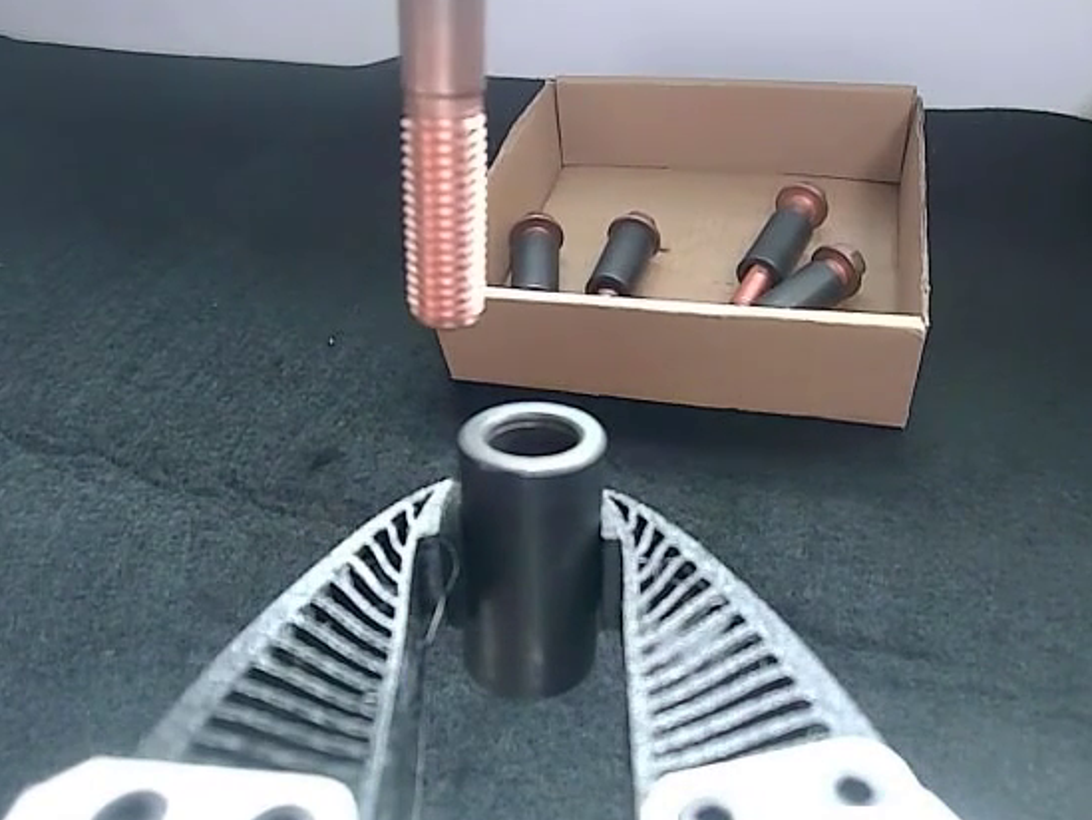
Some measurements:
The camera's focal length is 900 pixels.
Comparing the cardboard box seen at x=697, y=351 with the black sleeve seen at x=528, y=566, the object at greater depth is the cardboard box.
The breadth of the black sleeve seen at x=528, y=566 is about 19 mm.
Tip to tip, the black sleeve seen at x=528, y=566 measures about 40 mm.
